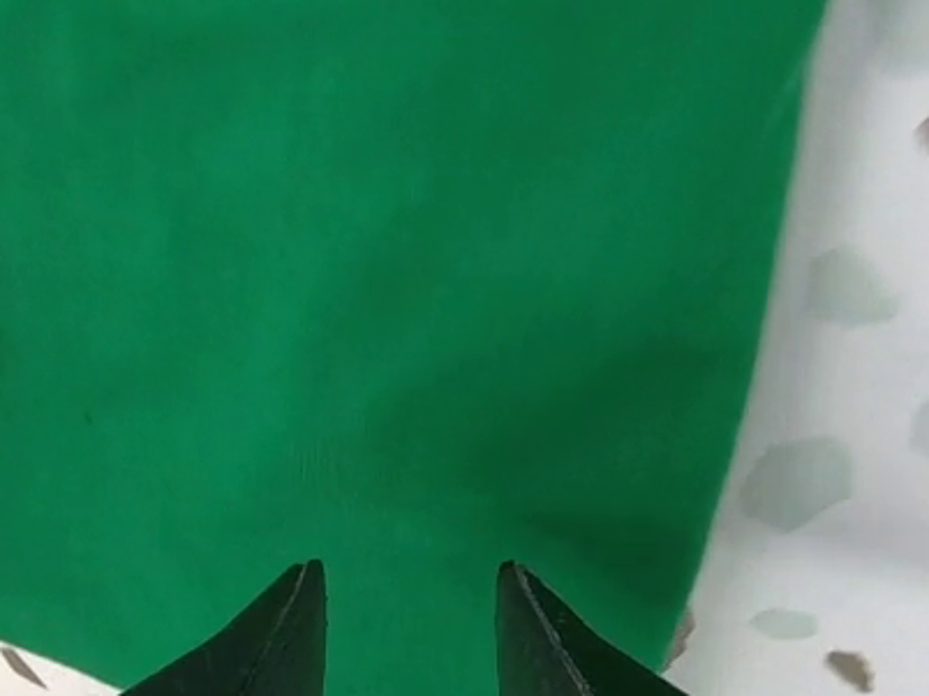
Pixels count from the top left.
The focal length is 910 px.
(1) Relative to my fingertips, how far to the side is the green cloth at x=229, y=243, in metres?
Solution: I'd say 0.034 m left.
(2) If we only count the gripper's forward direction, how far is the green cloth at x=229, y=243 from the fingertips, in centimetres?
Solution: 6.3 cm more.
